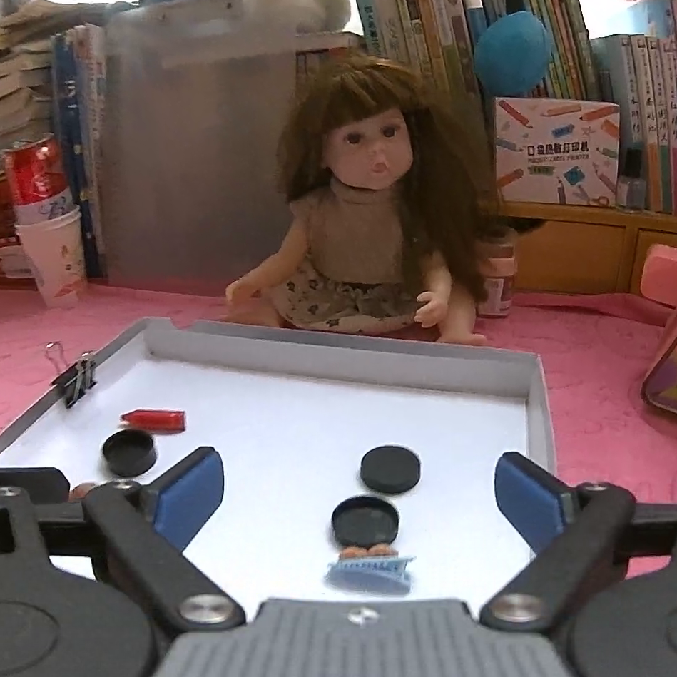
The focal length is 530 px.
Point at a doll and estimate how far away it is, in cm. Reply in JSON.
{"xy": [388, 184], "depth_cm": 39.6}
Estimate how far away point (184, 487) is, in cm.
10.6
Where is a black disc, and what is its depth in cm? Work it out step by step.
Position in the image: (392, 471)
Endpoints: (360, 469), (420, 469)
Span in the image = 420 - 360 = 60 px
Physical span ≈ 3.3 cm
Depth = focal length * physical span / span in the image = 530 * 3.3 / 60 = 29.1 cm
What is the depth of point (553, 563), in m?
0.07
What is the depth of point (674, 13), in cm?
36.7
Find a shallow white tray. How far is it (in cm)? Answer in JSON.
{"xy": [292, 406], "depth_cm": 34.5}
